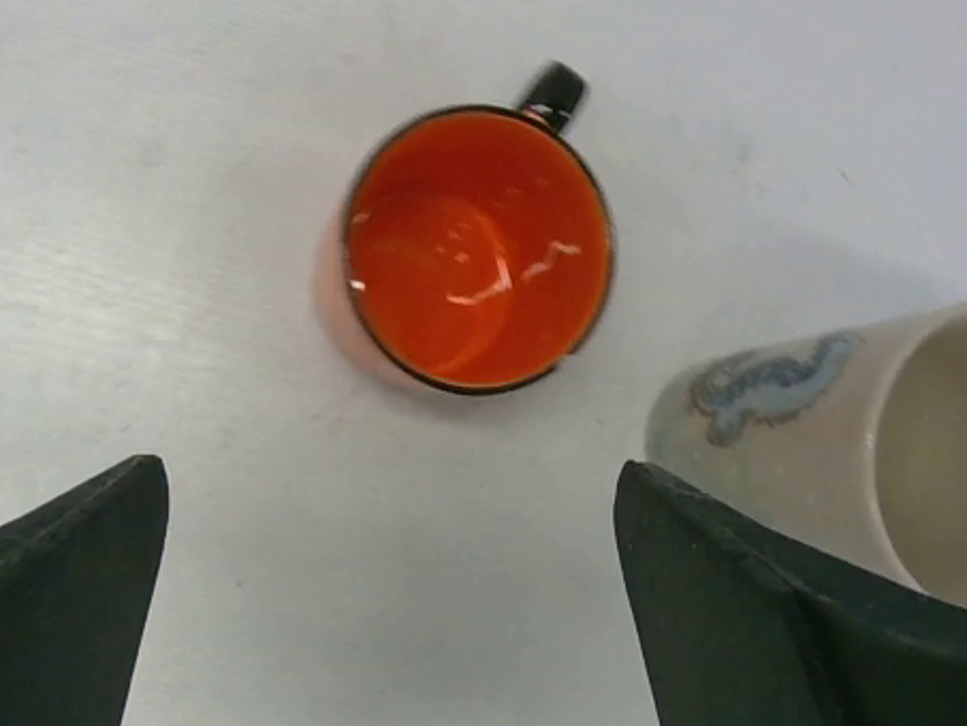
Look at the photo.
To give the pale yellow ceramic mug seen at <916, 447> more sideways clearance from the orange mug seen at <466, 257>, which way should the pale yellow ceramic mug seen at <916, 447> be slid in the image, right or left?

right

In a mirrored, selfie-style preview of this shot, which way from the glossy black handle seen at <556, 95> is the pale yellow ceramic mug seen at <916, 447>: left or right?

left

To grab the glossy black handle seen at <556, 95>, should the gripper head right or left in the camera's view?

right

